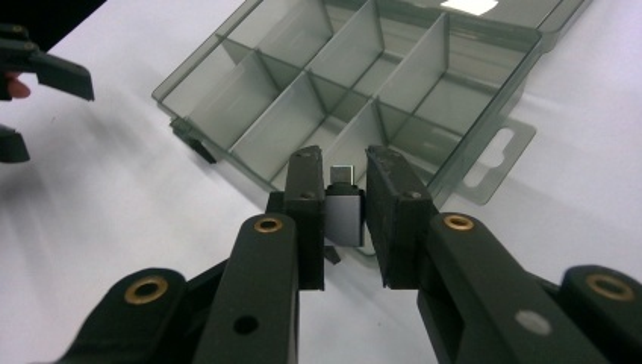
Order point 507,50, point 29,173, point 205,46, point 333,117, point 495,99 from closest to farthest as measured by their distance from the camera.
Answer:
point 495,99, point 507,50, point 333,117, point 205,46, point 29,173

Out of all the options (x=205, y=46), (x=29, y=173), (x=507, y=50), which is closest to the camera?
(x=507, y=50)

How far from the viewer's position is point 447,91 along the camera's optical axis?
196mm

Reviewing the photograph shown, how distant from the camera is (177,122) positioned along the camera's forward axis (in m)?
0.207

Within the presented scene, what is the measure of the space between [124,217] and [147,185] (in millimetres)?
27

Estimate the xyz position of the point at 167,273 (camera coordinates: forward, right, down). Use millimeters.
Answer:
(62, -29, 17)

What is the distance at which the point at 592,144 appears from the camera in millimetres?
158

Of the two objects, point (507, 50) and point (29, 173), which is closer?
point (507, 50)

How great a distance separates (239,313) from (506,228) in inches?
5.61

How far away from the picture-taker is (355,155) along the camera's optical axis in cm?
17.1

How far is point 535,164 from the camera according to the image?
162mm

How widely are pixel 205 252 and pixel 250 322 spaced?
0.163 metres

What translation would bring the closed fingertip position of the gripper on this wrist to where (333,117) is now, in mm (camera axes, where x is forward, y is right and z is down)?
(102, 0, -48)

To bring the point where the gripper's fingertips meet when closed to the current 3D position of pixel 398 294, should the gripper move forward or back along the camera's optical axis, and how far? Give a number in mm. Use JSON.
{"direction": "forward", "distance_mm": 41}

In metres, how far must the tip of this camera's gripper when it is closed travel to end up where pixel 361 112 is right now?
0.061

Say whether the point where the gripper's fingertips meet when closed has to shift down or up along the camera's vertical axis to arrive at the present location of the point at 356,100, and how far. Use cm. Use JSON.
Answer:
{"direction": "up", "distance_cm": 4.9}

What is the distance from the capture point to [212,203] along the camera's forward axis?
21.7 centimetres

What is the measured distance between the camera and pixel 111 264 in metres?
0.221

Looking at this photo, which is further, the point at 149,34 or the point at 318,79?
the point at 149,34

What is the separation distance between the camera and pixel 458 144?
134 millimetres

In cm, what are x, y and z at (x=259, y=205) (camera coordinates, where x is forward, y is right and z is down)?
(20.3, -3.8, 1.5)

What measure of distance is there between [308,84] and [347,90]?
3.1 cm

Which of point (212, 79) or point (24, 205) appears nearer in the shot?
point (212, 79)

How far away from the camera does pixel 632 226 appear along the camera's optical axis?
137 mm

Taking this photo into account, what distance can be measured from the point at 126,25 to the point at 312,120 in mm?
325

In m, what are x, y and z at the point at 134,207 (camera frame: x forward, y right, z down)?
(0.240, -0.137, 0.019)

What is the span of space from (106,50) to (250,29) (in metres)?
0.234
